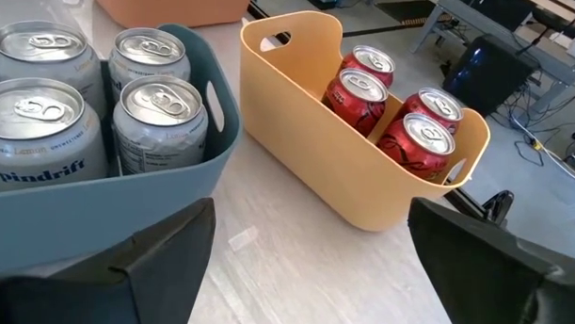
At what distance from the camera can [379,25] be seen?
331.9 centimetres

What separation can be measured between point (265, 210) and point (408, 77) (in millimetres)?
2741

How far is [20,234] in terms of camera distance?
0.173 meters

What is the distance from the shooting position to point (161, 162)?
0.683 ft

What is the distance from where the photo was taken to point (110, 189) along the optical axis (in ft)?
0.550

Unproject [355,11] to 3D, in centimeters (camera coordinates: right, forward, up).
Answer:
(75.2, 336.8, 166.6)

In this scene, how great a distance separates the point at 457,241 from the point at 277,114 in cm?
26.4

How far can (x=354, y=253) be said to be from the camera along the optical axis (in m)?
0.331

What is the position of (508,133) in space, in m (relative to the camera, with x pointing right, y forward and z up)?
(1.910, 2.604, 0.247)

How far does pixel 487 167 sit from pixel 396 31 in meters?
1.909

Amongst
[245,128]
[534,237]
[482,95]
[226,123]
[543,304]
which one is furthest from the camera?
[482,95]

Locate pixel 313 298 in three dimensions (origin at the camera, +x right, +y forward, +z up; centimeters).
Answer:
(2.5, 28.8, -12.8)

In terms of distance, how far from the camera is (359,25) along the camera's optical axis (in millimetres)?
3147

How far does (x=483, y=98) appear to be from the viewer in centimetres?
261.3

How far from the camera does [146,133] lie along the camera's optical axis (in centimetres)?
19.6

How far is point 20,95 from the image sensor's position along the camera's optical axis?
0.174 meters

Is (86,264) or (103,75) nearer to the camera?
(86,264)

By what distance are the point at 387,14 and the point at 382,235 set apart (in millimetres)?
3921

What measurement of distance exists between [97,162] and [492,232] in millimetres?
213

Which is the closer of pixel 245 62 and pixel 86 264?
pixel 86 264

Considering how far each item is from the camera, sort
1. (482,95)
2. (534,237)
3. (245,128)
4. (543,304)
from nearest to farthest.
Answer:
1. (543,304)
2. (245,128)
3. (534,237)
4. (482,95)

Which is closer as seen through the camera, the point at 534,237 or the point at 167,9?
the point at 167,9

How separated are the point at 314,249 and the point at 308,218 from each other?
37mm
